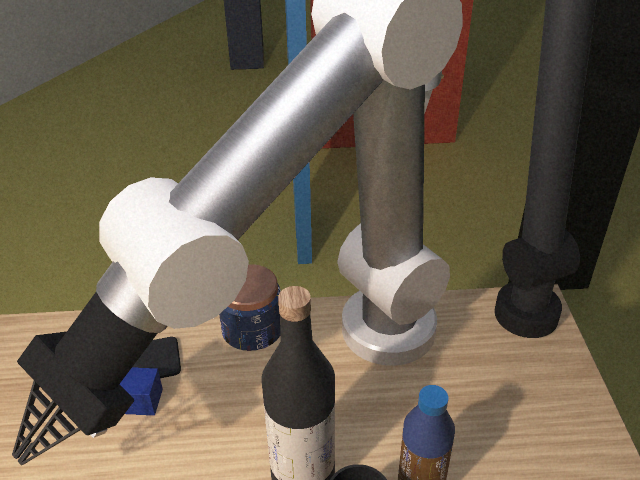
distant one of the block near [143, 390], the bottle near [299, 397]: block
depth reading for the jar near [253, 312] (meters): 0.945
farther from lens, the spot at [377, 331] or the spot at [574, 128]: spot at [377, 331]
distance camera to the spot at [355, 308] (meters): 1.009
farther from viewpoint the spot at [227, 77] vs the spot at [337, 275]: spot at [227, 77]
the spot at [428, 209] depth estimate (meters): 2.477
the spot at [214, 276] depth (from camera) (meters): 0.649
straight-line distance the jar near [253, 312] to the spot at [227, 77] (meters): 2.521
